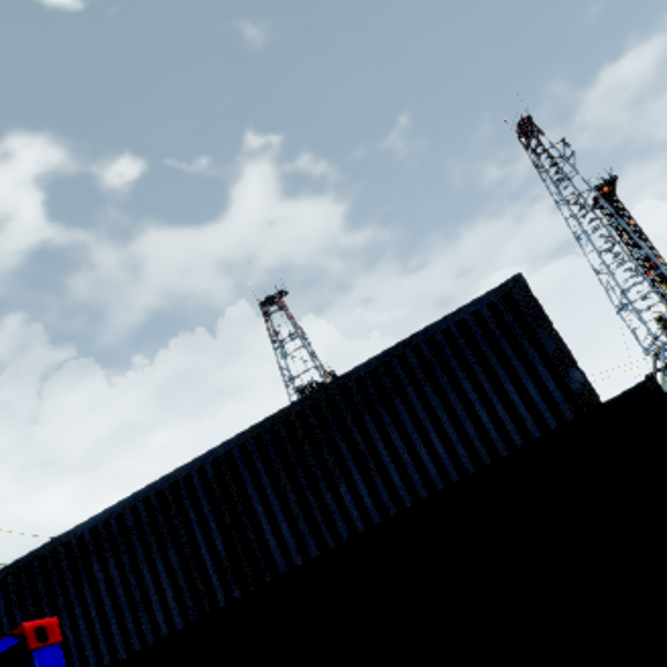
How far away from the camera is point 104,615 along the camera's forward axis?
11.9m

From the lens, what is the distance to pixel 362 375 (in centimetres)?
1137

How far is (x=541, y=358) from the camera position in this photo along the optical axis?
10.4 metres

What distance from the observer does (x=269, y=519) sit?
444 inches

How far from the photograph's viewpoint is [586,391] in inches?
394

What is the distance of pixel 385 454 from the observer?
10874mm

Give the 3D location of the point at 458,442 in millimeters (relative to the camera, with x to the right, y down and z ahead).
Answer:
(2090, 1822, 10518)

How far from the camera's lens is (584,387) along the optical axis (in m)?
10.0

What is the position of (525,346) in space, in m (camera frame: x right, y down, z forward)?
(3.22, 0.26, 10.55)

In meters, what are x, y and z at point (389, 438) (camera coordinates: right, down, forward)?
(0.99, 1.81, 10.95)

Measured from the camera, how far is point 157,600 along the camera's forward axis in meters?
11.6

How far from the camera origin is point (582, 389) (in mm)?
10026
